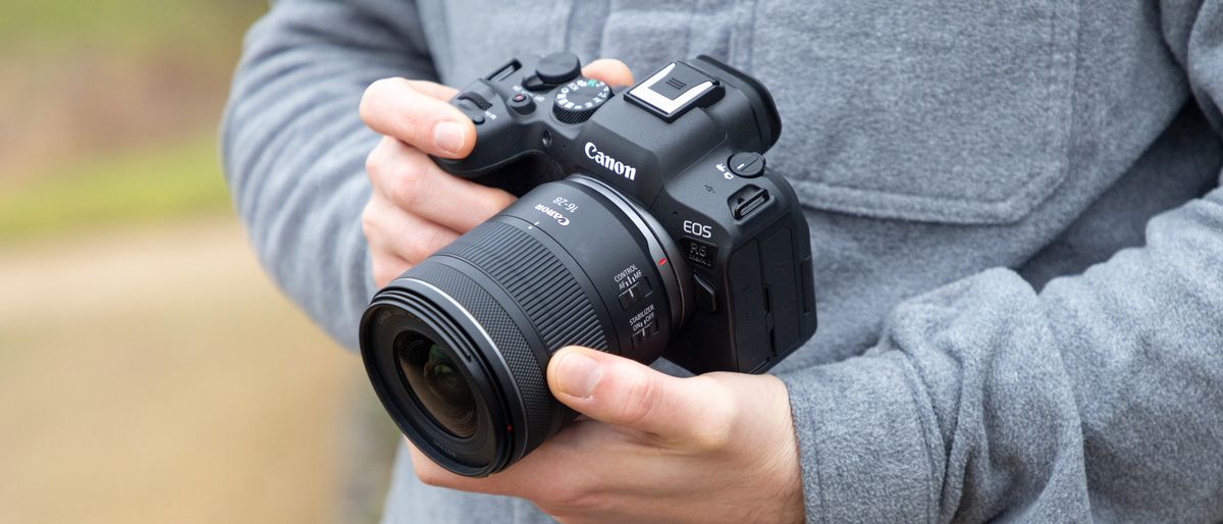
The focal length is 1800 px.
**To grasp the camera lens located at (x=520, y=320), what opening width is needed?**
Roughly 76 millimetres

**Which is larger in absolute terms, the focus ring located at (x=503, y=342) or the camera lens located at (x=520, y=320)?**
The camera lens

**Give me the longest visible dimension of the lens front element.**
Roughly 45 millimetres

**How far is it from the focus ring located at (x=503, y=342) over to the camera lens located at (x=520, y=320)?**
Roughly 12 millimetres

**Depth estimate for the camera lens located at (x=520, y=320), please.**
Roughly 624 millimetres

